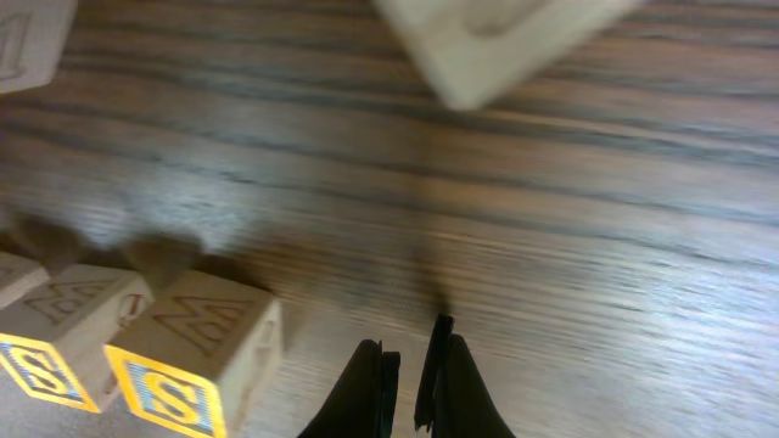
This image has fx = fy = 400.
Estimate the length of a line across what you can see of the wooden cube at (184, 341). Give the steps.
Real size ≈ 3.9 cm
Endpoints: (142, 314), (261, 391)
Size in the image = √((261 − 142)² + (391 − 314)²) = 142 px
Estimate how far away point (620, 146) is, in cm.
7.1
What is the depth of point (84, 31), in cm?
8.9
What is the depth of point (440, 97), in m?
0.076
